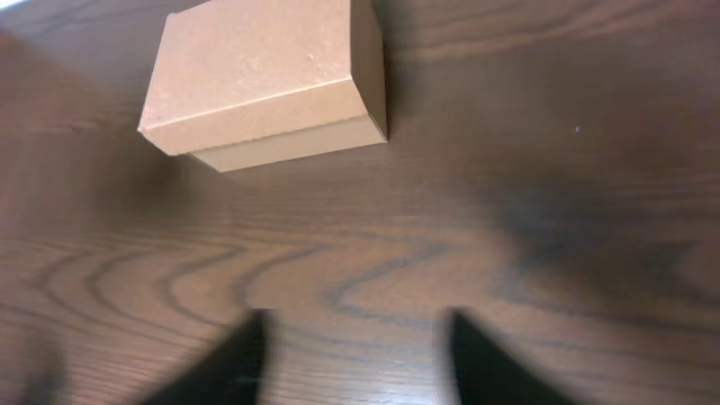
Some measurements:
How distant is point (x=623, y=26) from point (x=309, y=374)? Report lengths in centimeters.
38.7 centimeters
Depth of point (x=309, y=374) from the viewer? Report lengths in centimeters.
29.8 centimeters
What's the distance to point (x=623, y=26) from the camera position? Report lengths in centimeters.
29.9 centimeters
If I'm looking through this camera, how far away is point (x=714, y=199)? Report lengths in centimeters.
24.0 centimeters
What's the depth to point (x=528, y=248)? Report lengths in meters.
0.271 meters
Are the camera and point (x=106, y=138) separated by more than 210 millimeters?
yep
